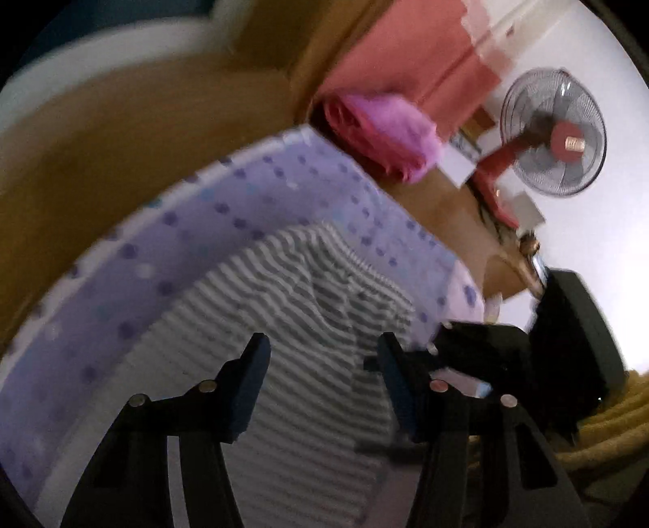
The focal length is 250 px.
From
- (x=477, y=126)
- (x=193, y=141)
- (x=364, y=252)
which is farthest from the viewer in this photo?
(x=477, y=126)

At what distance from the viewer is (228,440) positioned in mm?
60

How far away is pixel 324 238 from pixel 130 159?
175mm

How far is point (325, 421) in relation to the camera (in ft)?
0.495

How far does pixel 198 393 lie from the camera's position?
0.234 ft

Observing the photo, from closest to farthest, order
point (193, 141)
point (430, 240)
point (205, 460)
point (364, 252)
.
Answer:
point (205, 460), point (193, 141), point (364, 252), point (430, 240)

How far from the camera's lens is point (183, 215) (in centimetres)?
17.5

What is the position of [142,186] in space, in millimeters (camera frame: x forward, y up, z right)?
(156, 72, -149)

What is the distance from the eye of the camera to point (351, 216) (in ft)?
0.896

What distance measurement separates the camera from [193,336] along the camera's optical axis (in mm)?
138

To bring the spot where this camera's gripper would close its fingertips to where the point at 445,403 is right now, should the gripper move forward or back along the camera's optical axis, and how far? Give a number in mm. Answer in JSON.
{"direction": "back", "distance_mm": 65}

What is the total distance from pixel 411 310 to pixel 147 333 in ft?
0.745

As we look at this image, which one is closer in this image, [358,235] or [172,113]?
[172,113]

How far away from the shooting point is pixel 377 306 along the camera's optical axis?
0.216 metres

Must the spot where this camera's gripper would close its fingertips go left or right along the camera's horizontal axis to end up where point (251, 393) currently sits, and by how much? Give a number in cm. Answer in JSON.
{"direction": "left", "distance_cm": 2.8}

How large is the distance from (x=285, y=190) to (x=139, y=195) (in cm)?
14.3

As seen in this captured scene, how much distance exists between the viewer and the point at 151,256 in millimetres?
149

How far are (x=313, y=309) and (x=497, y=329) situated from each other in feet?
0.507

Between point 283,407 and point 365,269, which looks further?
point 365,269

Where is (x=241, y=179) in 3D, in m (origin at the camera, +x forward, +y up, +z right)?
(0.219, 0.090, -0.078)

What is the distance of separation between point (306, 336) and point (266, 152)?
0.671 ft

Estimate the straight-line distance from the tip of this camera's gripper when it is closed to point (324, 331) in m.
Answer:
0.052

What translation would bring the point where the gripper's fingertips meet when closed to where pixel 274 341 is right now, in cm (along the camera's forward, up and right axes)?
(3.1, -1.1, -3.2)

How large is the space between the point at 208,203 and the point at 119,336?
0.129 meters

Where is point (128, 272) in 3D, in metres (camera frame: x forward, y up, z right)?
(0.135, 0.001, -0.136)

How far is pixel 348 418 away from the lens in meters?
0.159

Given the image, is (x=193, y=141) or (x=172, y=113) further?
(x=193, y=141)
